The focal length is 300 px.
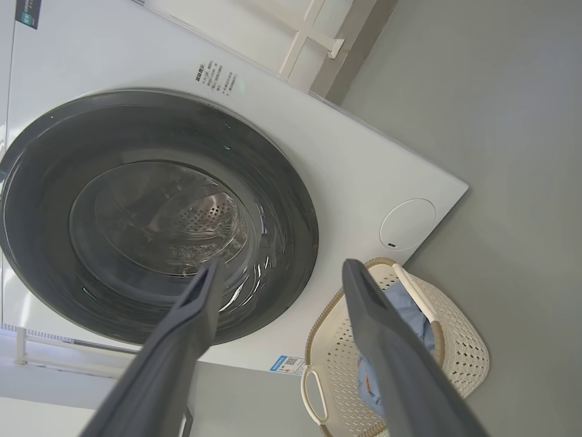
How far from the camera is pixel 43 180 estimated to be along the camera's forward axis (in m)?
0.363

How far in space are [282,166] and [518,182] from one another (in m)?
0.379

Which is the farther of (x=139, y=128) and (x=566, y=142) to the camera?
(x=566, y=142)

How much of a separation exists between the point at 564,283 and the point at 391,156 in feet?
0.897

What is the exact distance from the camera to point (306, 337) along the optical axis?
0.665m

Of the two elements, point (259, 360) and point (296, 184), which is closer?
point (296, 184)

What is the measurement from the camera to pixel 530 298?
417 millimetres

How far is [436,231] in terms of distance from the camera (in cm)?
59.0

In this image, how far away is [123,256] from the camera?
510mm

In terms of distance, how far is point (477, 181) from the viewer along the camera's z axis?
549 mm

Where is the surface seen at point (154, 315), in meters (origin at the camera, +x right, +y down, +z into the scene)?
(-0.250, 0.178, 0.533)

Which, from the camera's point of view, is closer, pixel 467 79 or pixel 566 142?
pixel 566 142

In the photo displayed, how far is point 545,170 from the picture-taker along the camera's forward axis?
1.494ft

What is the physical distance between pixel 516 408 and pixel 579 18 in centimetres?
59.5

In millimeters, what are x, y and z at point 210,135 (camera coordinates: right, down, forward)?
(-99, -100, 358)

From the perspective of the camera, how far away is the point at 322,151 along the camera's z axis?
1.444 feet

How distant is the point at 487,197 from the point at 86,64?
616mm

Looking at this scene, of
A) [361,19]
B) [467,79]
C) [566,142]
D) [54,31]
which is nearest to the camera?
[54,31]

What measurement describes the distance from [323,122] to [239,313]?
35.8 cm

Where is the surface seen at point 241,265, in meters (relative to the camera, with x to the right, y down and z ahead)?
(-0.092, 0.087, 0.550)

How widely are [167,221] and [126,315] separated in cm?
19.1

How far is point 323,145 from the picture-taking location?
17.18 inches

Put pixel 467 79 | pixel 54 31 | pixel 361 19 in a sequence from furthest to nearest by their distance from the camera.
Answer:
1. pixel 361 19
2. pixel 467 79
3. pixel 54 31
